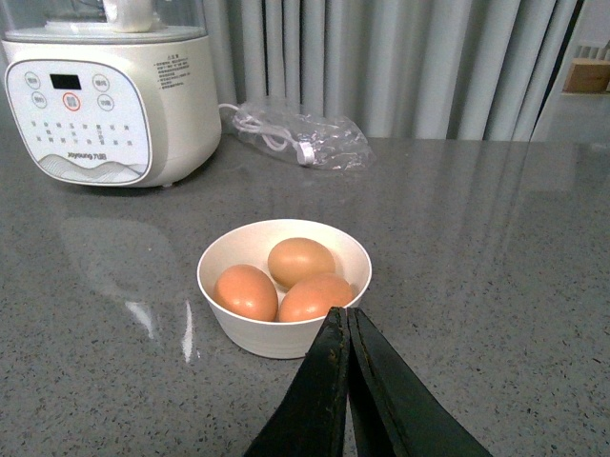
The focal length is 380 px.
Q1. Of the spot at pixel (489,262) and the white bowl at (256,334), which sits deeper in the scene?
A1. spot at pixel (489,262)

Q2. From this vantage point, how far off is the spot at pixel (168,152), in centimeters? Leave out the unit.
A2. 42.6

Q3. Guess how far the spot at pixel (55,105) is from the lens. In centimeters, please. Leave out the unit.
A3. 38.5

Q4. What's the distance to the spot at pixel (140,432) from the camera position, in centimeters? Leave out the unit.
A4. 20.6

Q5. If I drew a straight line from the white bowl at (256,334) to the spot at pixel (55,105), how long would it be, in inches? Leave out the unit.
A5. 13.3

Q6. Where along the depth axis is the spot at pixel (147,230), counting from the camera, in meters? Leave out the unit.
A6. 0.386

